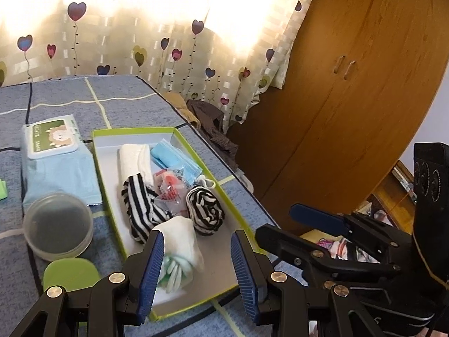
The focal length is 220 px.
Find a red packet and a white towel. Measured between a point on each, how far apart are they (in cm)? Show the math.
Red packet: pixel (169, 186), depth ≈ 27.2 cm
White towel: pixel (135, 160), depth ≈ 29.8 cm
Difference across the image ≈ 6.4 cm
Depth difference = 29.8 - 27.2 = 2.6 cm
Total distance = sqrt(difference across the image^2 + depth difference^2) = sqrt(6.4^2 + 2.6^2) = 6.9 cm
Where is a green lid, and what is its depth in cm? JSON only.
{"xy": [71, 273], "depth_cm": 13.4}
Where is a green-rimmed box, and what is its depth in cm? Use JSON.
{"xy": [216, 262], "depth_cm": 24.9}
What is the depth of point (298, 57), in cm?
79.2
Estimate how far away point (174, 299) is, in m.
0.200
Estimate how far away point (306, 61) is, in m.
0.767
